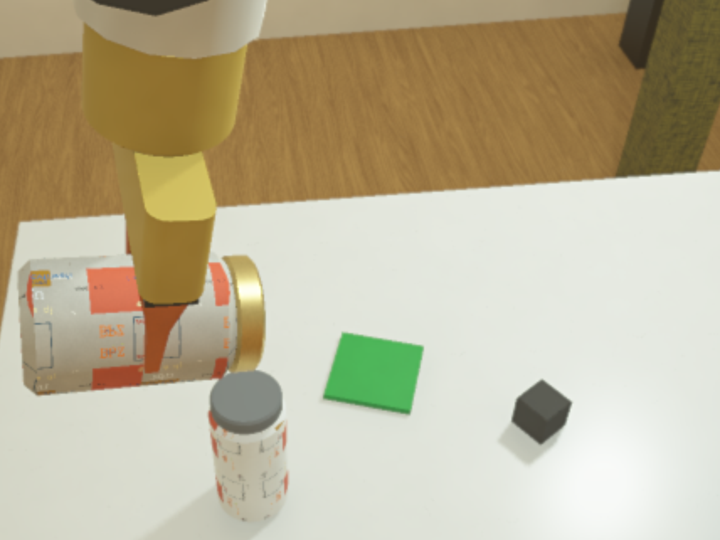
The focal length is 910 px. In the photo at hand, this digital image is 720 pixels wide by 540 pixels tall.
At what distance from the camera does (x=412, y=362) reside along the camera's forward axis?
89.9 centimetres

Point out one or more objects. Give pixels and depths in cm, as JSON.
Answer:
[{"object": "block", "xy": [540, 411], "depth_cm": 82.3}, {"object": "tile", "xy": [374, 372], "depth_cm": 88.8}, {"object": "jar", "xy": [249, 444], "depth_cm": 69.1}]

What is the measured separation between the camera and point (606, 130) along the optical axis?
2.859 meters

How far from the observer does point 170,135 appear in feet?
1.147

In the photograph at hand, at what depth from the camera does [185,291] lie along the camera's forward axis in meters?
0.365

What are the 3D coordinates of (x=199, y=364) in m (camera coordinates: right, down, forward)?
(-0.080, 0.047, 0.453)

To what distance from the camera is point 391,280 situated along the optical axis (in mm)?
997

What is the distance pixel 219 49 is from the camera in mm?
326

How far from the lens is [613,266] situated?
1026 mm

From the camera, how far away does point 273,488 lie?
743 mm

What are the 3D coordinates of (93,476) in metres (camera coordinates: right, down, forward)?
(-0.235, 0.182, 0.797)
